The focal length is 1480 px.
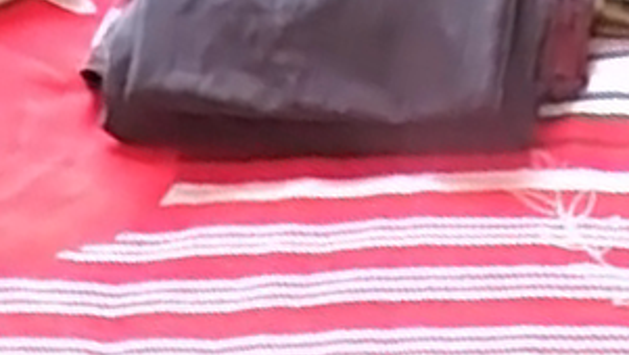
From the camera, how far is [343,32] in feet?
2.67

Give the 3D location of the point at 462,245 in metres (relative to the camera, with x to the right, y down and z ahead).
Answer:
(0.073, 0.033, 0.724)

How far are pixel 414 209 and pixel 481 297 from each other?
81 millimetres

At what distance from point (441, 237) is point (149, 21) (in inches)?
8.71

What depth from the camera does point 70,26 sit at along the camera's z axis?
0.95 metres

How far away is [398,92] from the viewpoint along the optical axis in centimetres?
79.1

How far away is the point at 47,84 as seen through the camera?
89.9 cm

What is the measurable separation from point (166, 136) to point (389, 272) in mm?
167

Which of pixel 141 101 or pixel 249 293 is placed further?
pixel 141 101

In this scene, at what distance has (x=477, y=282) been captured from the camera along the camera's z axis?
70.3 centimetres

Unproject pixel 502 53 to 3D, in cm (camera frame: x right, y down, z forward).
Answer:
(9.9, -6.5, 77.3)

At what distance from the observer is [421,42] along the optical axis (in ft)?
2.61

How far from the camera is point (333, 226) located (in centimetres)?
75.2

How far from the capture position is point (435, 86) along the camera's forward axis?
78.3 cm

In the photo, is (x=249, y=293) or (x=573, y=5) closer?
(x=249, y=293)

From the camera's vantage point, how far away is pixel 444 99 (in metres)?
0.78

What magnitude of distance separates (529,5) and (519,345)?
8.52 inches

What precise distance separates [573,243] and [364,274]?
10.3cm

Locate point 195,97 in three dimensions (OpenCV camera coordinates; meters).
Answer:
(-0.065, -0.044, 0.812)

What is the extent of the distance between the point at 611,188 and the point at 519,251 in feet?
0.23

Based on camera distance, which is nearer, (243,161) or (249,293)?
(249,293)
